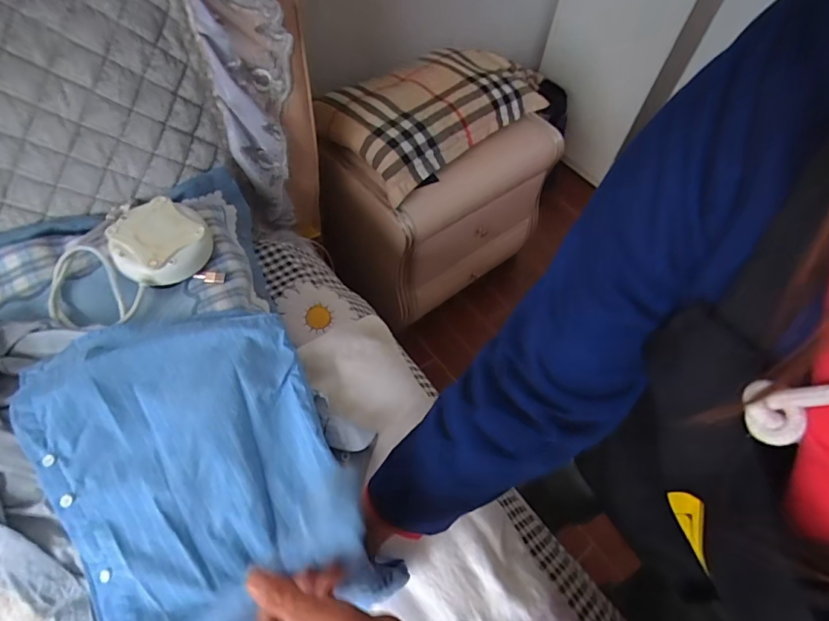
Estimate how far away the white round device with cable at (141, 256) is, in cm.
59.0
